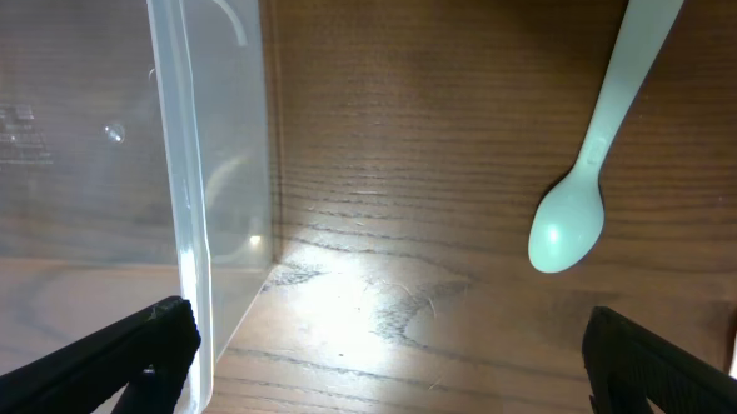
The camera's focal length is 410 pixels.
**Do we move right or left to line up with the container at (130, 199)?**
Left.

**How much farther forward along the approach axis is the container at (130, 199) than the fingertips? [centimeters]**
13.1 centimeters.

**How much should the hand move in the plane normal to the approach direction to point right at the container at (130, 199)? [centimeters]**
Left: 14.4 centimeters, down: 3.0 centimeters.

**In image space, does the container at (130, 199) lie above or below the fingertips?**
Above.

